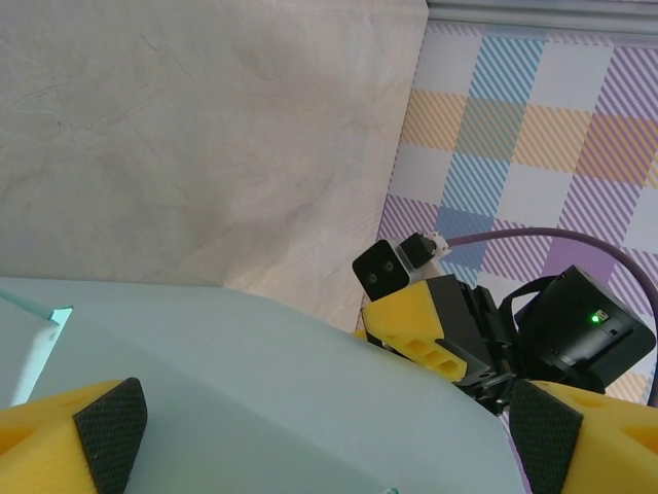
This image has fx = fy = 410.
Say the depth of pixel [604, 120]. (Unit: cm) Approximately 56.7cm.
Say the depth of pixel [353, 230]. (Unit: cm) 50.6cm.
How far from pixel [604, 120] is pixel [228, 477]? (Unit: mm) They're about 676mm apart.
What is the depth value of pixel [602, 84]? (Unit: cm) The camera is 56.2cm from pixel [602, 84].
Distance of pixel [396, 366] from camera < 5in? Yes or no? no
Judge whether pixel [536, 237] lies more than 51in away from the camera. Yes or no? no
